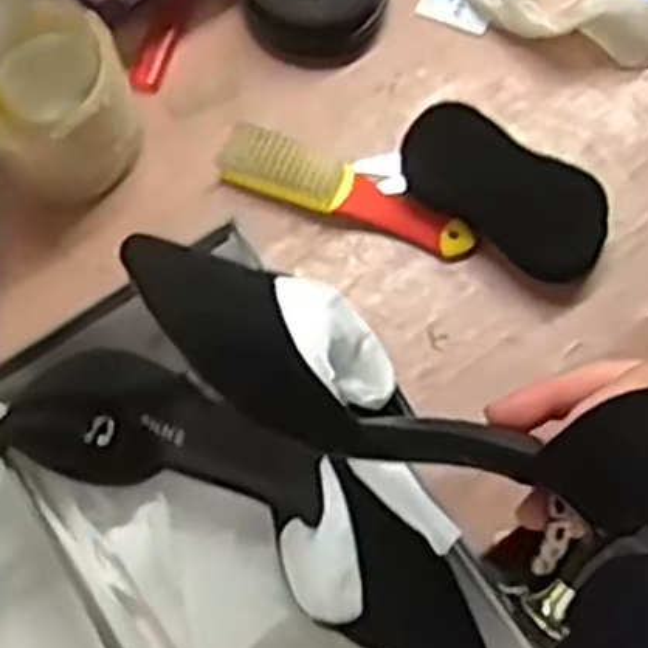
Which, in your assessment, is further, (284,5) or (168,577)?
(284,5)

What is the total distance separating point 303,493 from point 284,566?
0.038 metres

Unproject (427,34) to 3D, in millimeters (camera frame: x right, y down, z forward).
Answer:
(67, -187, 684)

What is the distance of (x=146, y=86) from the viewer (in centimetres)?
67.5

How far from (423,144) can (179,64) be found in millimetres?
171

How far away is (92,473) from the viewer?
0.553 metres

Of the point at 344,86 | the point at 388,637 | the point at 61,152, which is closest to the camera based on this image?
the point at 388,637

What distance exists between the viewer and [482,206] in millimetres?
627

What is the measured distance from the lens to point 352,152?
0.660 metres

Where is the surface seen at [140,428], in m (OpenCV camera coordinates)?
(-0.093, 0.053, 0.559)

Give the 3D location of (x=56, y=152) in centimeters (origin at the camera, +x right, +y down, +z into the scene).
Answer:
(-14.9, -9.6, 61.3)

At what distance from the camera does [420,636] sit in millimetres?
525

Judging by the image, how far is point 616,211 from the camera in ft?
2.106

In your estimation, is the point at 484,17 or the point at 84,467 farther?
the point at 484,17

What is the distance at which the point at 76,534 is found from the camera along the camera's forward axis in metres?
0.562

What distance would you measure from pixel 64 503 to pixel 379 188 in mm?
254

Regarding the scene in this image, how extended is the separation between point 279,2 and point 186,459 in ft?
0.946

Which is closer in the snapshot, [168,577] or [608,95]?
[168,577]

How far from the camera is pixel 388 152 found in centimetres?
65.3

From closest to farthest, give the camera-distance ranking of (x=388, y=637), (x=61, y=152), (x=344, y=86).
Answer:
(x=388, y=637) < (x=61, y=152) < (x=344, y=86)

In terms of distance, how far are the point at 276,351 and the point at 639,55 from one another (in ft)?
1.307

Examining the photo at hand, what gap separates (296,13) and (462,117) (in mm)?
128

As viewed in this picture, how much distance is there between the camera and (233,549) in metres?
0.570
